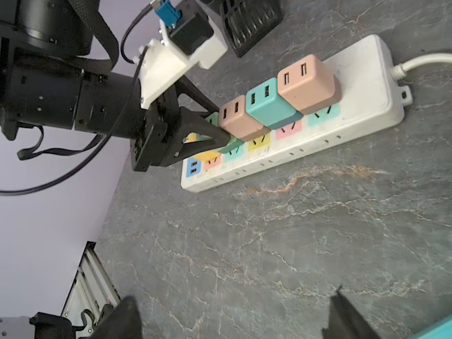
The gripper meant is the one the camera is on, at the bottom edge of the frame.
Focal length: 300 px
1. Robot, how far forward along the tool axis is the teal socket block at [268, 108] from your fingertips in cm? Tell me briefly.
About 21.1 centimetres, forward only.
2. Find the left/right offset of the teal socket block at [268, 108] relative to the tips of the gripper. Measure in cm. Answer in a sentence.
That's 3.6 centimetres right.
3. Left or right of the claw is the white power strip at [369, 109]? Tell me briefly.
Right.
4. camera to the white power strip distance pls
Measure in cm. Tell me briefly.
About 25.3 centimetres from the camera.
